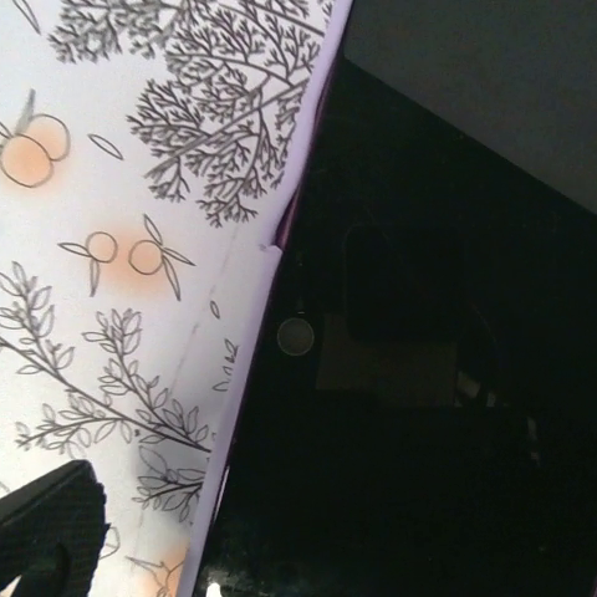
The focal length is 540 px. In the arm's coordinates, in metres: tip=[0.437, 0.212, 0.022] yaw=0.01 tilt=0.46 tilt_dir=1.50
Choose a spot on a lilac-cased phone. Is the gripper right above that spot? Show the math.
Lilac-cased phone: at (479, 311)
Going straight down, the gripper lands at: (372, 492)
Gap right in the picture ≈ 0.019 m
Gap up in the picture ≈ 0.032 m
Picture right, in the arm's axes = (cos(yaw), sin(yaw)) = (cos(0.01), sin(0.01)) = (1.000, 0.010)
Picture up, in the arm's axes = (-sin(yaw), cos(yaw)) = (-0.010, 1.000)
Move = gap right · picture right + gap up · picture up = 0.019 · (1.000, 0.010) + 0.032 · (-0.010, 1.000) = (0.019, 0.032) m
New position = tip + move = (0.437, 0.212) + (0.019, 0.032) = (0.456, 0.244) m
Length of the move = √(0.019² + 0.032²) = 0.037 m
Lined up (within 0.02 m)? 0.037 ≥ 0.02, so no
